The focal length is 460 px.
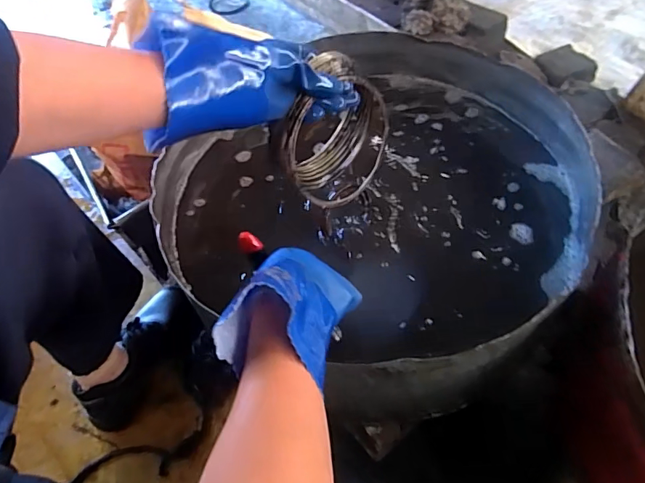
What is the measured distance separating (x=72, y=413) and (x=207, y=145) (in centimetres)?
51.2

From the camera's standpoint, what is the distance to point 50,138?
0.341 m

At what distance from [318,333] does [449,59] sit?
0.565 metres

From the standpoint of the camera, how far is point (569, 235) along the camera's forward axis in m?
0.588

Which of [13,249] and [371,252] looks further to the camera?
[371,252]

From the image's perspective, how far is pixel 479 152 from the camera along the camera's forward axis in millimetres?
688

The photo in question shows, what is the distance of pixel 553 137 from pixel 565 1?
99.3cm

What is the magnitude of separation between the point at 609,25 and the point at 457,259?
1174mm

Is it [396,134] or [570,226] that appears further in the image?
[396,134]

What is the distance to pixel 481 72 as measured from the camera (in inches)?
28.99

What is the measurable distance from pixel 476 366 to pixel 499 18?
98.5 cm

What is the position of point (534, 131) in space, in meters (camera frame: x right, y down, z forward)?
(0.320, -0.166, 0.693)

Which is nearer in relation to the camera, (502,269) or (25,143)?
(25,143)

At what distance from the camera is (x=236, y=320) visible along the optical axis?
0.372m

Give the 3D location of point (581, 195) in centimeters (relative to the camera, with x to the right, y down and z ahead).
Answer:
(35.8, -6.4, 63.5)

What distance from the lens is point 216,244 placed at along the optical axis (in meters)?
0.632

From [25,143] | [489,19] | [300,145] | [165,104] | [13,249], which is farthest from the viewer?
[489,19]

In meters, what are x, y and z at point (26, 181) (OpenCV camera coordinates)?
(-0.324, -0.066, 0.503)

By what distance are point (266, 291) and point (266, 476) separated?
0.150m

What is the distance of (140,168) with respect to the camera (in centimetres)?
76.8

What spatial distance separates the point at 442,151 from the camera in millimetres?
693

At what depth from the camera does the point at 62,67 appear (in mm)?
323

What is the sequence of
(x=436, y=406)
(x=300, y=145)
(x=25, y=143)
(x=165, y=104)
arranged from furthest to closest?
(x=300, y=145), (x=436, y=406), (x=165, y=104), (x=25, y=143)
